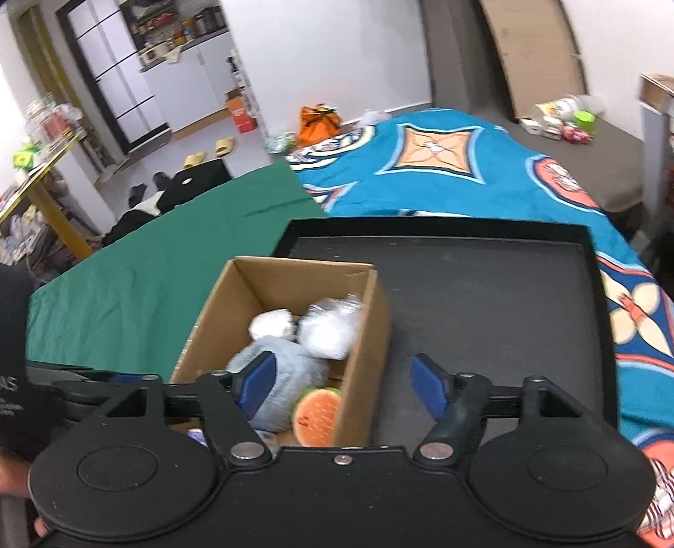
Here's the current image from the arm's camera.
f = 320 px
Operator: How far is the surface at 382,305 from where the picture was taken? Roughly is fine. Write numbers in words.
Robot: One foot.
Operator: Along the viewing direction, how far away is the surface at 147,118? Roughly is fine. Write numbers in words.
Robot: Eight feet.
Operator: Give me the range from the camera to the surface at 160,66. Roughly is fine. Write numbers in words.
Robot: Six feet.
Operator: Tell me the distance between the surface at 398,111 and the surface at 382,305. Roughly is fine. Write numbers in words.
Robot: Five feet.
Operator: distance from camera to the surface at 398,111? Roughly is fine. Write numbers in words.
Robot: Five feet.
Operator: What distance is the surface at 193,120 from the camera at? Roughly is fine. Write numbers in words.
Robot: Eight feet.
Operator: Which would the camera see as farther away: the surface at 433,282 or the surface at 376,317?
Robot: The surface at 433,282.
